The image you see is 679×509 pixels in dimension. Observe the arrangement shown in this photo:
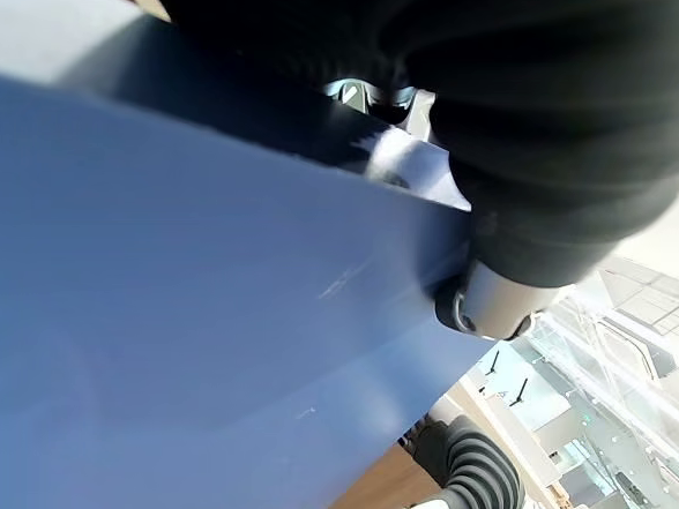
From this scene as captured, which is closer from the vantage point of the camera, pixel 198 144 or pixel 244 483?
pixel 198 144

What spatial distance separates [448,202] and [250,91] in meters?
0.048

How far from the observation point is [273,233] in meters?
0.062

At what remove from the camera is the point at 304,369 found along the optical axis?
92 mm

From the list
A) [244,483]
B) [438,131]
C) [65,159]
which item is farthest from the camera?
[244,483]

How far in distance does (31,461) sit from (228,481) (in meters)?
0.057

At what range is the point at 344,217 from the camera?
6.8 cm

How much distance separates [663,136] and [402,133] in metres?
0.063

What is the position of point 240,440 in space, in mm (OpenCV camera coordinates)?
(-26, 50, 96)

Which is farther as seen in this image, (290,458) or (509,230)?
(290,458)

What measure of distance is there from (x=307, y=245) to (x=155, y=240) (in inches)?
0.97

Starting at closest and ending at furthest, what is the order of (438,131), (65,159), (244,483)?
(65,159) < (438,131) < (244,483)

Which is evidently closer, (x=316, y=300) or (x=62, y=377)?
(x=62, y=377)

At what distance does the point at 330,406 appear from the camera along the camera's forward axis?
0.368 ft

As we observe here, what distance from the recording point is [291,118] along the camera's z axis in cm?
6.8

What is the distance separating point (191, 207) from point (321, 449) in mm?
112

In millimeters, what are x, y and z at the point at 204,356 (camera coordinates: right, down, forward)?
(-26, 20, 71)

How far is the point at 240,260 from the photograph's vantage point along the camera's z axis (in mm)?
61

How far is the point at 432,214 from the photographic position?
0.270 ft

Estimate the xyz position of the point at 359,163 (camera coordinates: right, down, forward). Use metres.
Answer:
(0.004, -0.017, 0.069)

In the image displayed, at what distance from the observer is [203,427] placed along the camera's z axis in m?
0.085

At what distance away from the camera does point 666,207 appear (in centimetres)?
6.0

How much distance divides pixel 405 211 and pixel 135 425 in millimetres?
70
